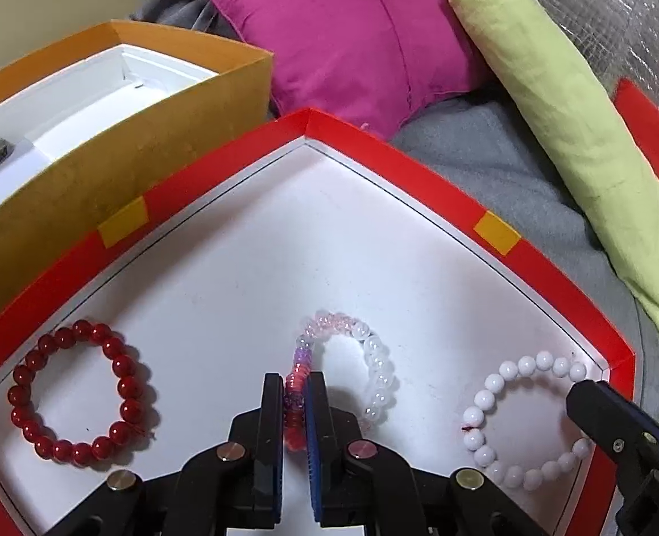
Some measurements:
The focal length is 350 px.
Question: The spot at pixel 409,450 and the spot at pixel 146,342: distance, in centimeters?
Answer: about 11.7 centimeters

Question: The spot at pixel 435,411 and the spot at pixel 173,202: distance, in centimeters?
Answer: about 15.3 centimeters

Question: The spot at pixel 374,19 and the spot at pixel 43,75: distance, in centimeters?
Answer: about 27.4 centimeters

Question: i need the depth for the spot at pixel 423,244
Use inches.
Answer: about 7.6 inches

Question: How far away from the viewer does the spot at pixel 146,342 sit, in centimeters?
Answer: about 12.6 centimeters

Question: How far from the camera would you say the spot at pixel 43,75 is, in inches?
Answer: about 7.2 inches

